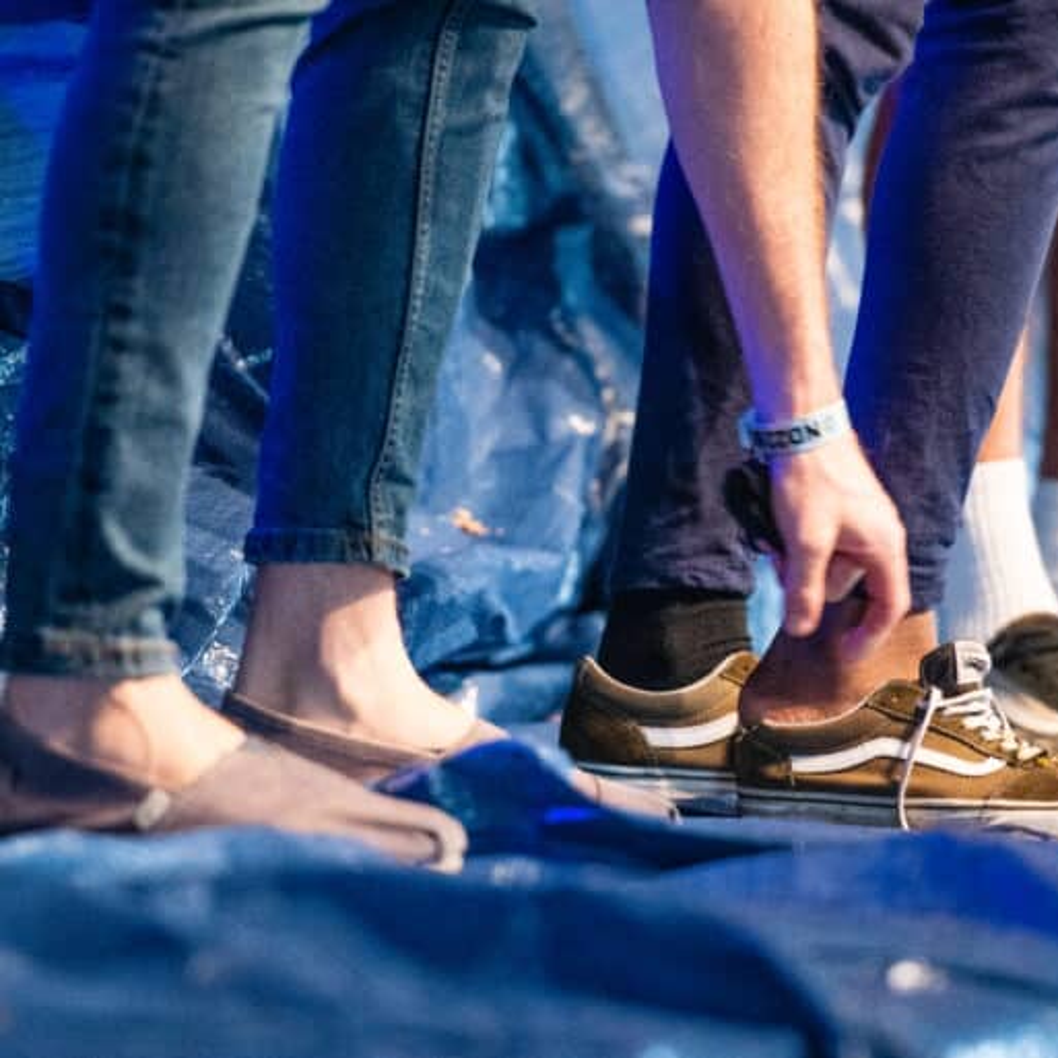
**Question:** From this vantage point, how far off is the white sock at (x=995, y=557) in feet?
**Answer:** 7.5 feet

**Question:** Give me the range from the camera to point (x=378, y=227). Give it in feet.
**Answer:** 5.7 feet

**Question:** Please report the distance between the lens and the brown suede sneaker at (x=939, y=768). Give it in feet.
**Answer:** 6.2 feet

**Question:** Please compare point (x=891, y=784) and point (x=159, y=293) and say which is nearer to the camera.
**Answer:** Point (x=159, y=293)

